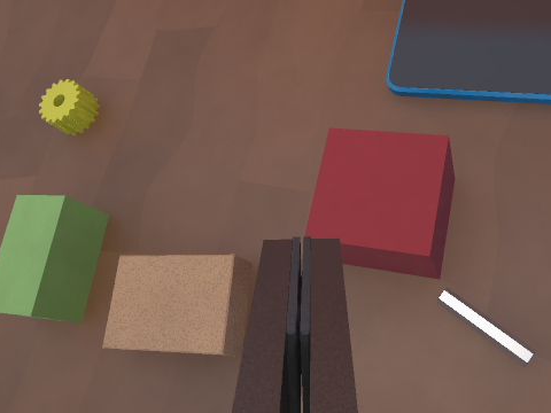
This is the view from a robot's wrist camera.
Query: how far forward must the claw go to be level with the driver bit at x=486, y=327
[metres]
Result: Close to 0.082 metres.
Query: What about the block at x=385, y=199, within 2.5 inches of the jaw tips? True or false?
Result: False
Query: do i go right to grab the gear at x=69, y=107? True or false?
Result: False
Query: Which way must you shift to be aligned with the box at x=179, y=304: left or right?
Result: Left, no doubt.
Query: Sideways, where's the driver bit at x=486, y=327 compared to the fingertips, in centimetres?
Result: About 8.2 centimetres to the right.
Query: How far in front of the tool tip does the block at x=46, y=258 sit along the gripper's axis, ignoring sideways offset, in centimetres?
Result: That'd be 14.4 centimetres.
